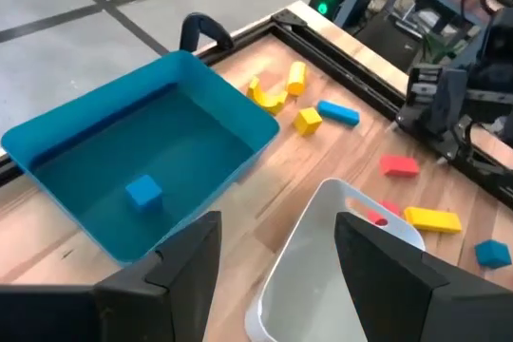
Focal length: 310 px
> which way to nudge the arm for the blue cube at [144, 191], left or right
Left.
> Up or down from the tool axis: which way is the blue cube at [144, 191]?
Down.
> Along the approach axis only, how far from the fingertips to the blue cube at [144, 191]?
0.213 metres.
